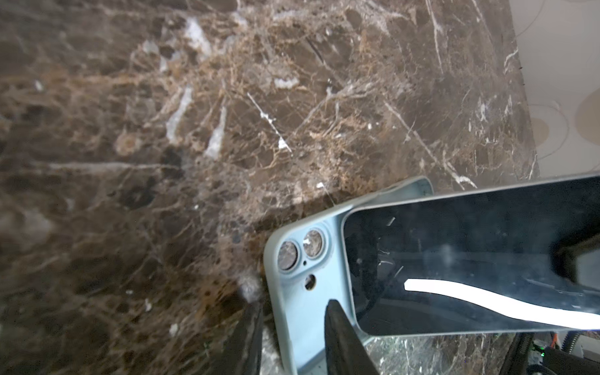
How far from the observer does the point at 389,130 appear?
171 mm

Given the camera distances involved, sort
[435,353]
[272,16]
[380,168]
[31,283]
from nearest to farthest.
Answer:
[31,283] → [272,16] → [380,168] → [435,353]

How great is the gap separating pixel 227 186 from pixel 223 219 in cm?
1.4

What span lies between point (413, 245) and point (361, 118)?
83 mm

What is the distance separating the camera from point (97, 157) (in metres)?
0.075

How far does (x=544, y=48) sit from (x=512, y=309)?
52.8 centimetres

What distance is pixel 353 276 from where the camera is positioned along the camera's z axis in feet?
0.415

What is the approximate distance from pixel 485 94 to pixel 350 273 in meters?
0.299

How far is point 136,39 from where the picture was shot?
8.4 centimetres

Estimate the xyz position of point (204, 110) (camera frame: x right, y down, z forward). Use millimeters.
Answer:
(-42, -32, 97)

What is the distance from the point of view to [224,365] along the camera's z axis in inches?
2.45

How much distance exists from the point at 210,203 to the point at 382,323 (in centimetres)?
11.0

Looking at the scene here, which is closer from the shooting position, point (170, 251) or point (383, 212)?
point (170, 251)

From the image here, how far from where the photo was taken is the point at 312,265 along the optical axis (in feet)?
0.378

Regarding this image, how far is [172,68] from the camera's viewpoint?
3.56 inches

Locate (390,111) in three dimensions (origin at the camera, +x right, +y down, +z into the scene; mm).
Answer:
(69, -55, 173)

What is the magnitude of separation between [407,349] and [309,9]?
224 mm

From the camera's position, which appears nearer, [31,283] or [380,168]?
[31,283]

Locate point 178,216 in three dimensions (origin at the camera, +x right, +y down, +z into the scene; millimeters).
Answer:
(-49, 11, 88)

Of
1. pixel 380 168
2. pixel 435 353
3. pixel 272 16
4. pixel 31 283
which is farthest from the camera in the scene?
pixel 435 353

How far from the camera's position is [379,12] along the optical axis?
6.82 inches

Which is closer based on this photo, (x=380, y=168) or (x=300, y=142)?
(x=300, y=142)

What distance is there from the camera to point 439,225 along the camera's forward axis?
117mm
